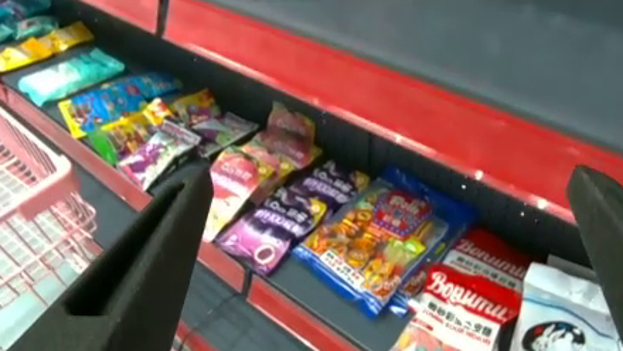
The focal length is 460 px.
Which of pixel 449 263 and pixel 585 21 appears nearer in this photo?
pixel 585 21

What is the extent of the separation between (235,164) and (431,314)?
0.426m

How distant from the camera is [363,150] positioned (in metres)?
0.852

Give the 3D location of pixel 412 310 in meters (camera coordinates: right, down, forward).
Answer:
(0.140, 0.185, 0.631)

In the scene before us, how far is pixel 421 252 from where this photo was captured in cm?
66.7

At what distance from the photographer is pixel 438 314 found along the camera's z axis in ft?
1.925

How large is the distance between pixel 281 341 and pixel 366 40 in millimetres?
894

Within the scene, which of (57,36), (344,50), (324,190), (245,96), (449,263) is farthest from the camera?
(57,36)

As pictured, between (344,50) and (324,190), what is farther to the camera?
(324,190)

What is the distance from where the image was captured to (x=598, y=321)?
1.803 ft

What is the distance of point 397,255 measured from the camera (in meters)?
0.666

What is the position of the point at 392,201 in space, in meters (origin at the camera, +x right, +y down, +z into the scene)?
(0.132, 0.042, 0.741)

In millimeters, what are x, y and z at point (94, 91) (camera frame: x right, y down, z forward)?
(-458, -179, 1065)

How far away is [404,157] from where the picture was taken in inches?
31.24

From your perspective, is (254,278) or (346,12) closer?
(346,12)

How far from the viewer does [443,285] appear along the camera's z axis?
0.608 metres

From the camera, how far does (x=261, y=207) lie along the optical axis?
2.622ft

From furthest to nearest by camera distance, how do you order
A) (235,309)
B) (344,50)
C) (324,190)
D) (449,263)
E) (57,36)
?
(57,36) > (235,309) > (324,190) > (449,263) > (344,50)

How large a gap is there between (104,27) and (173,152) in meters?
0.618

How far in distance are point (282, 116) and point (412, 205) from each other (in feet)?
1.176

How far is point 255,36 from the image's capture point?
1.164ft

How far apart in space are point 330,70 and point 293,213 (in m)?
0.481

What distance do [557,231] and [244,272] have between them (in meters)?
0.466
